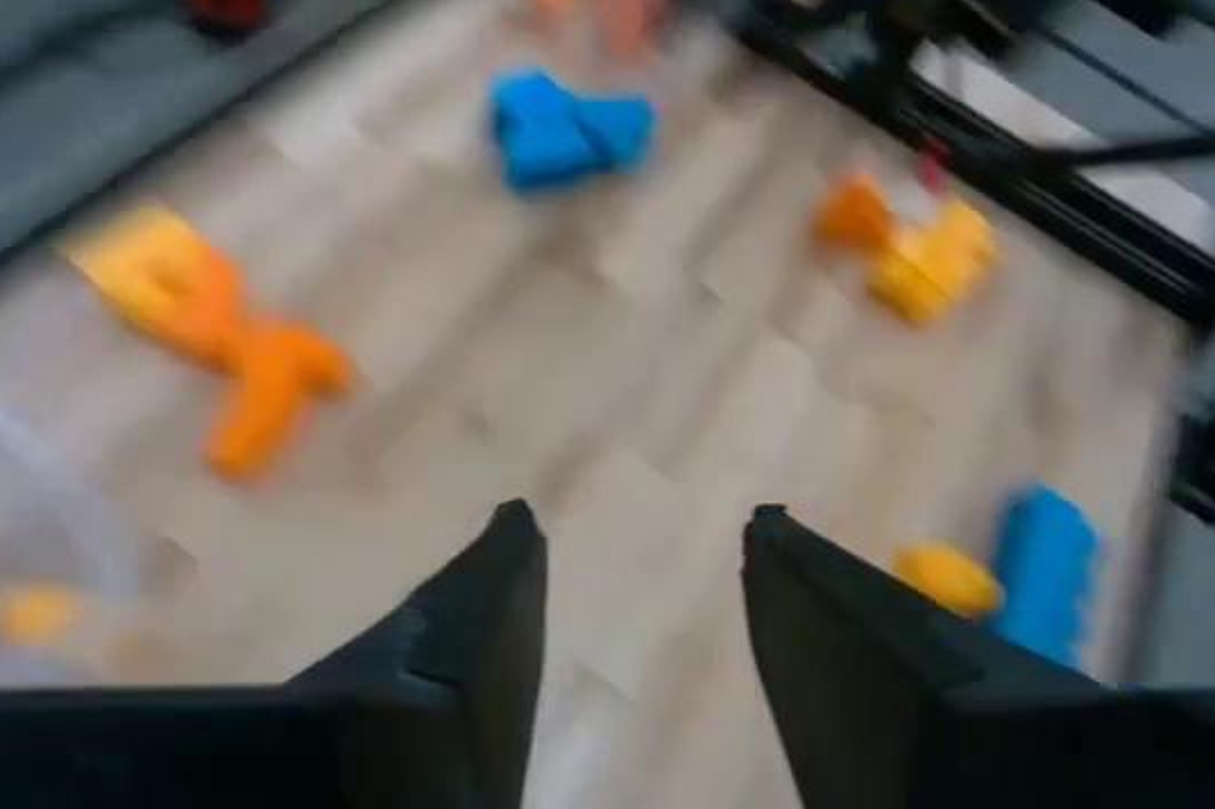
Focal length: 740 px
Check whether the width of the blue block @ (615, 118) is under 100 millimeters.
Yes

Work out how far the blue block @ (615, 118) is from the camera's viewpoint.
Around 574 millimeters

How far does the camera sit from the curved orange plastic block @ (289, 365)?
Around 428 millimeters

